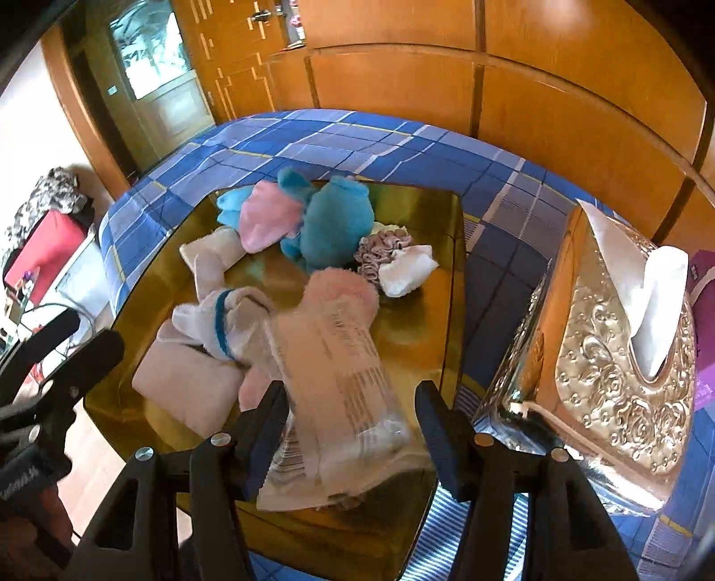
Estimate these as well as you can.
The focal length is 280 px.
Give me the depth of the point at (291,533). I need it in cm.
It's 13.4 cm away.

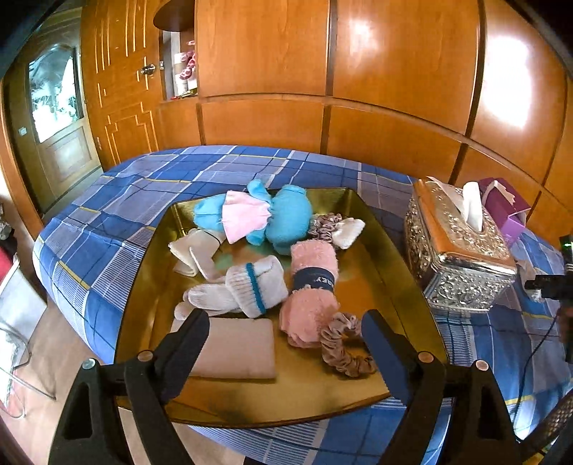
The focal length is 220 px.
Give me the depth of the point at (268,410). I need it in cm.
It's 15.4 cm away.

